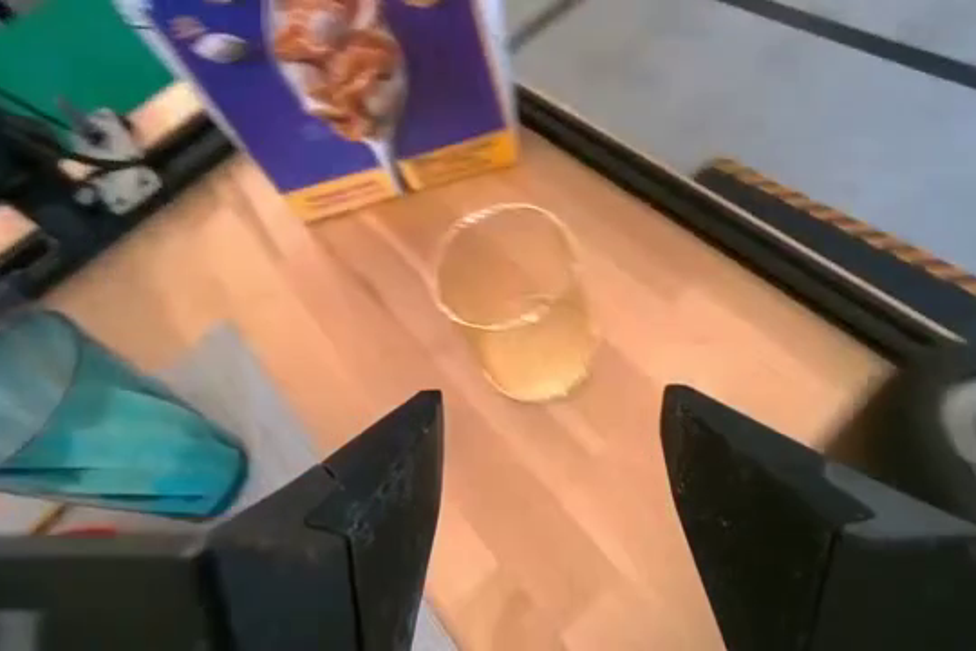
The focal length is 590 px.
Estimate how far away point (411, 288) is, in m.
0.45
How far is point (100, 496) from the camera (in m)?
0.32
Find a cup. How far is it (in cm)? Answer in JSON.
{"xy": [510, 288], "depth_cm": 41.1}
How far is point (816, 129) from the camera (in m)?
1.47
